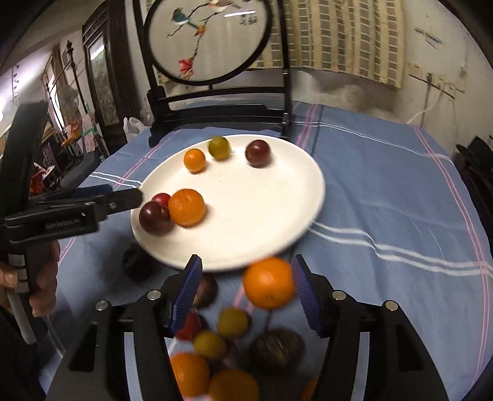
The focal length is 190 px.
What's the minimum gripper opening that fits around the dark red fruit near (257,153)?
[A] 3.8 centimeters
[B] 7.7 centimeters

A

Report the depth value at the dark red fruit near (257,153).
[A] 27.2 centimeters
[B] 88.8 centimeters
[C] 59.8 centimeters
[D] 40.3 centimeters

A

the mandarin near (194,159), width
[A] 1.7 centimeters
[B] 3.6 centimeters

B

I need to know which of the round orange citrus fruit near (267,280) and the mandarin near (194,159) is farther from the camera.
[A] the round orange citrus fruit
[B] the mandarin

B

Length of the straight line joining the mandarin near (194,159) and the dark red fruit near (257,153)?
[A] 4.6 centimeters
[B] 10.0 centimeters
[C] 2.1 centimeters
[D] 1.0 centimeters

B

